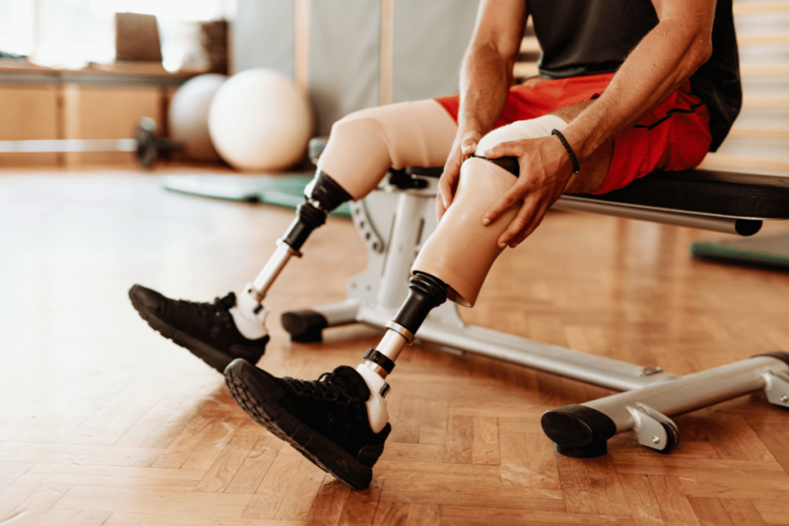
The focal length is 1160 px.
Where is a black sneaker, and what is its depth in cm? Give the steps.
Location: (315, 417)
Endpoints: (228, 367), (380, 454)
Size in pixels = sqrt((380 - 228)^2 + (454 - 367)^2) = 175 px
True size: about 26.6 cm
Distance = focal length * true size / size in pixels = 1160 * 26.6 / 175 = 176.3 cm
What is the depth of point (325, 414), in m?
1.765
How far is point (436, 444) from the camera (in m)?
1.957
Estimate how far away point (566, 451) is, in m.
1.926
